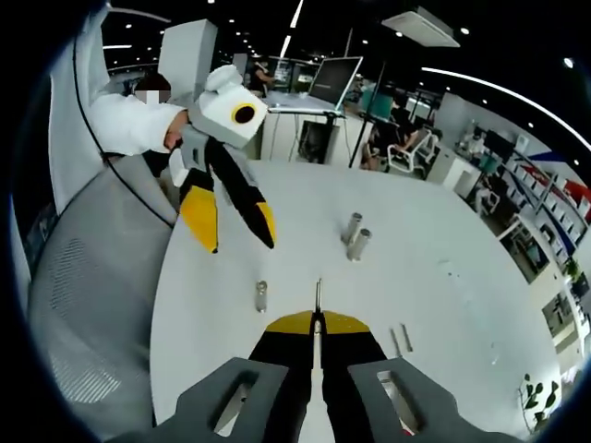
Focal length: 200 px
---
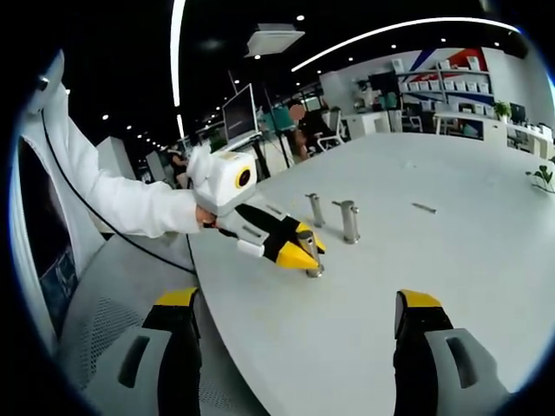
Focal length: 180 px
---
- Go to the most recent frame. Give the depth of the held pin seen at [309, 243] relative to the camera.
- The camera is 8.2 inches from the held pin seen at [309, 243].
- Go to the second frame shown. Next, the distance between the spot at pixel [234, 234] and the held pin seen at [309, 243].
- They're about 3.5 inches apart.
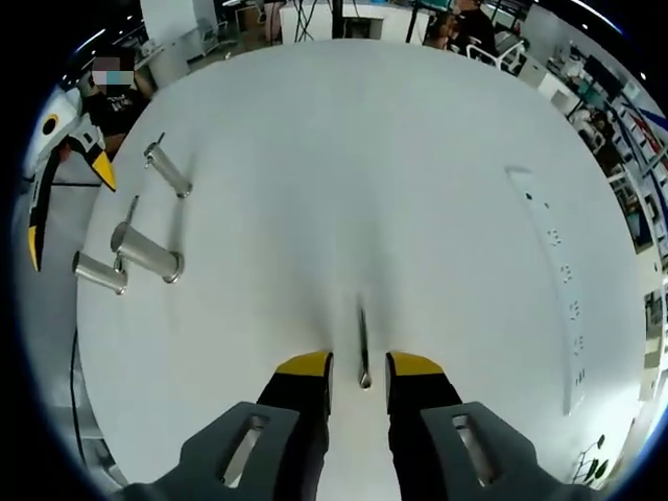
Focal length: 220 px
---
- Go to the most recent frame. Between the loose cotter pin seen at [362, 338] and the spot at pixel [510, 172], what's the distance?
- 9.7 inches or so.
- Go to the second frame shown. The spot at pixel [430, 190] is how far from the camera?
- 12.2 inches, roughly.
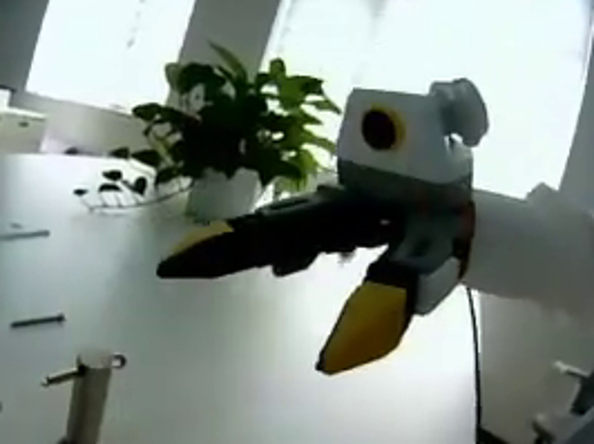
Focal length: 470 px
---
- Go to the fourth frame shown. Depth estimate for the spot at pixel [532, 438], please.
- I'd say 84.0 inches.
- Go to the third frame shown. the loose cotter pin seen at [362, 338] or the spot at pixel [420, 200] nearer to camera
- Pretty sure it's the loose cotter pin seen at [362, 338].
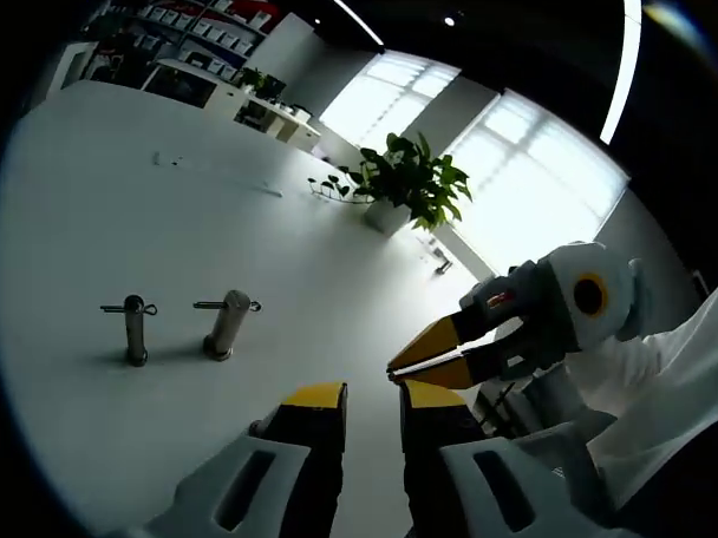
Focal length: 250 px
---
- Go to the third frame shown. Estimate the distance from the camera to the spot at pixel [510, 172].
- 7.8 inches from the camera.
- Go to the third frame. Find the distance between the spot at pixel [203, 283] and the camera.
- It's roughly 5.5 inches from the lens.
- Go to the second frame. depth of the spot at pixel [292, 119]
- Around 74.9 inches.
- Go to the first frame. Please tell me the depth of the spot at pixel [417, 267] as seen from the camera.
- 14.5 inches or so.
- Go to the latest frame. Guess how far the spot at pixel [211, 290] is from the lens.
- Estimated at 8.8 inches.
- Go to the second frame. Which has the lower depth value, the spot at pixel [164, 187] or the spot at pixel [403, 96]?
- The spot at pixel [164, 187] is closer to the camera.
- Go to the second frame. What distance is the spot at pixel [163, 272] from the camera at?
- 9.8 inches or so.
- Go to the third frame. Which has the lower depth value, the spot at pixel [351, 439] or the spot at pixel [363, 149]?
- I'd say the spot at pixel [351, 439].
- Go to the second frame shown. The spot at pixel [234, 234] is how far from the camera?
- Approximately 8.4 inches.
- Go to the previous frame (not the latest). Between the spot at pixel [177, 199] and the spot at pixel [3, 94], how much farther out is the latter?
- 87.7 inches.
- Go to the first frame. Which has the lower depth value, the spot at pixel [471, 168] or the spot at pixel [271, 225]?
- The spot at pixel [271, 225], by the look of it.
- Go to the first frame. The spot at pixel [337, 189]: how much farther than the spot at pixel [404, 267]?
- About 7.0 inches further away.
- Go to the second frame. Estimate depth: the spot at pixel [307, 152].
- Maybe 97.1 inches.
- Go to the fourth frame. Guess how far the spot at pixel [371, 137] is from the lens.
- Its depth is about 10.5 inches.
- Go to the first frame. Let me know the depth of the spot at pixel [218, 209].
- The camera is 15.1 inches from the spot at pixel [218, 209].
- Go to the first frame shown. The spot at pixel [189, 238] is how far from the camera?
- Its depth is about 12.2 inches.
